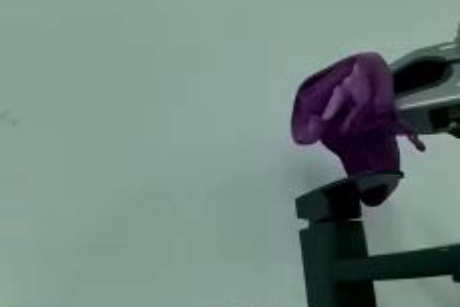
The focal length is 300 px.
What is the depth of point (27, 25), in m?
0.252
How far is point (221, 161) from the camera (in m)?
0.295
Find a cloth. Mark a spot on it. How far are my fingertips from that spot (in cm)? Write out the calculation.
Where the fingertips would meet: pixel (275, 305), depth ≈ 11.0 cm
Cloth: pixel (344, 107), depth ≈ 23.1 cm
Forward = object depth - fingertip depth = 23.1 - 11.0 = 12.1 cm
Right of the fingertips ≈ 6.3 cm
Down from the fingertips ≈ -10.0 cm
Straight-line distance = √(forward² + right² + down²) = √(12.1² + 6.3² + (-10.0)²) = 16.9 cm
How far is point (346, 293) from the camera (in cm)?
21.1
